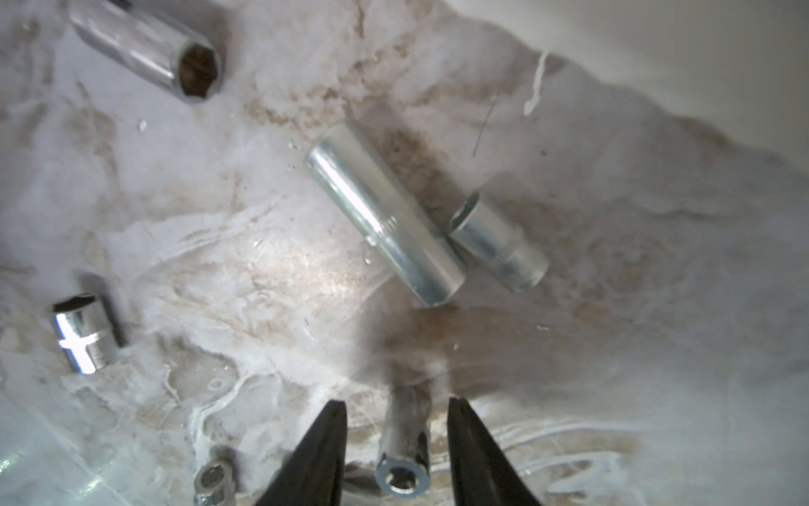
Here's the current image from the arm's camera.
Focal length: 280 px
How much does the wrist need to advance for the fingertips to be even with the short socket at <82, 327> in mm? -> Something like 15 millimeters.
To point the jaws dead-on at the short socket at <82, 327>, how much should they move horizontally and vertically in the end effector's frame in mm? -> About 113 millimeters to the left and 20 millimeters up.
